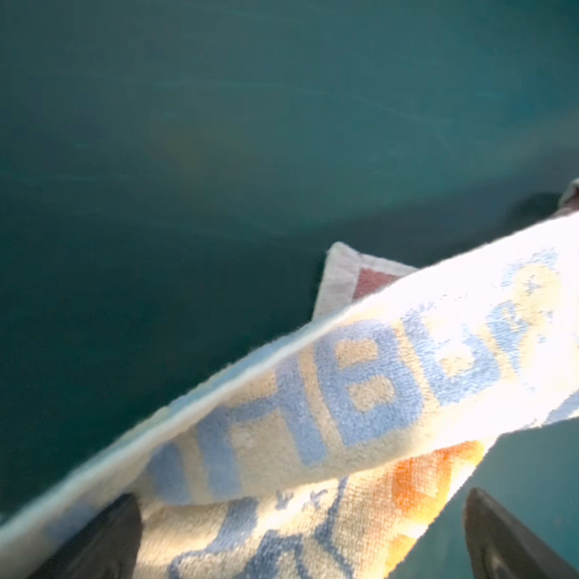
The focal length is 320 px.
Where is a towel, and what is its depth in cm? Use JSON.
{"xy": [293, 471], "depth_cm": 10.0}
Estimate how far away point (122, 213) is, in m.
0.094
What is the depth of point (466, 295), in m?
0.134
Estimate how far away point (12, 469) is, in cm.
8.5
